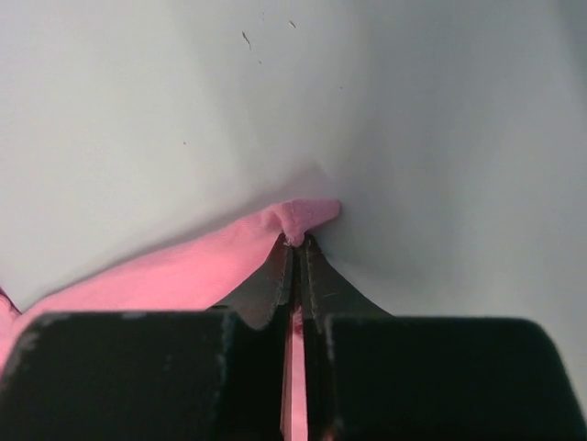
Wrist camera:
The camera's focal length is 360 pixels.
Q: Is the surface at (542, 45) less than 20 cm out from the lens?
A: Yes
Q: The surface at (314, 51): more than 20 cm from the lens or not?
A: No
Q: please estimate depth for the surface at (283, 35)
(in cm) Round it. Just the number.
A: 14
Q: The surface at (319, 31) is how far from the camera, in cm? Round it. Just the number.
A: 13
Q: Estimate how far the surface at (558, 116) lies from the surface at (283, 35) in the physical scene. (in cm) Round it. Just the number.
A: 10
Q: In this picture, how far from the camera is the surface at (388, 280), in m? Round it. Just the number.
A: 0.15
